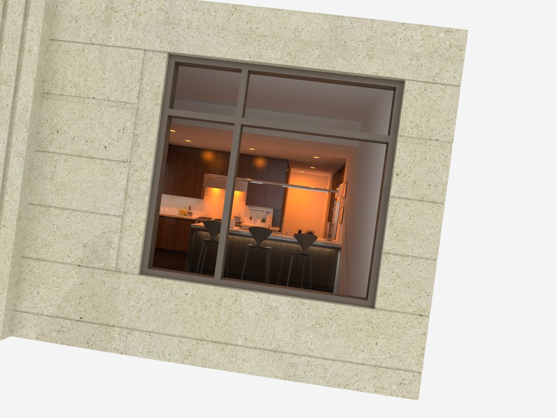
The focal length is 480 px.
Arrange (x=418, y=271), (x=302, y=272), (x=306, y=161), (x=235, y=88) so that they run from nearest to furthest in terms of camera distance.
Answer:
(x=418, y=271) → (x=235, y=88) → (x=302, y=272) → (x=306, y=161)

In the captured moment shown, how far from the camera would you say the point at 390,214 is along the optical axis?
180 inches

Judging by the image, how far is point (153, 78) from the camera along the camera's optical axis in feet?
15.5

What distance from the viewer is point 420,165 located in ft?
14.9

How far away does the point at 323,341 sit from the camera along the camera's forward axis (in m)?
4.59

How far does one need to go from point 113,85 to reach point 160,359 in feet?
8.93

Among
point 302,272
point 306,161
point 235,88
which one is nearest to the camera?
point 235,88

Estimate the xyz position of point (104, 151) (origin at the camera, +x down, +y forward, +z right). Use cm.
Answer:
(-56, 475, -171)

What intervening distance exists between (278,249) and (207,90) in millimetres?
3242

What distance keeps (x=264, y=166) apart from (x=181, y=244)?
8.82 feet

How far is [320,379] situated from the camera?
15.1 feet

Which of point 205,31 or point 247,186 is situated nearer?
point 205,31

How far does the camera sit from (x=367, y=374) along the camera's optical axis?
4571mm

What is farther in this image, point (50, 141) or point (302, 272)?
point (302, 272)

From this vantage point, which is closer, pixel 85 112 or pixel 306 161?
pixel 85 112

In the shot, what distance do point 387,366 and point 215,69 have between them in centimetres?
335

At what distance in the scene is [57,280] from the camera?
4.78 meters

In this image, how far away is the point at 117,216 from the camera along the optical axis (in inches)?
187

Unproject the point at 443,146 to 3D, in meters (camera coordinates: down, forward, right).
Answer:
(-0.59, 4.56, 1.56)

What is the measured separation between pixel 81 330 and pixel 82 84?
242cm

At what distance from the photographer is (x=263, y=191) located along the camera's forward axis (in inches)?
457

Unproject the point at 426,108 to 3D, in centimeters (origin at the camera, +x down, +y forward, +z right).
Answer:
(-95, 455, 140)

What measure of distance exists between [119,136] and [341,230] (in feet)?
16.8
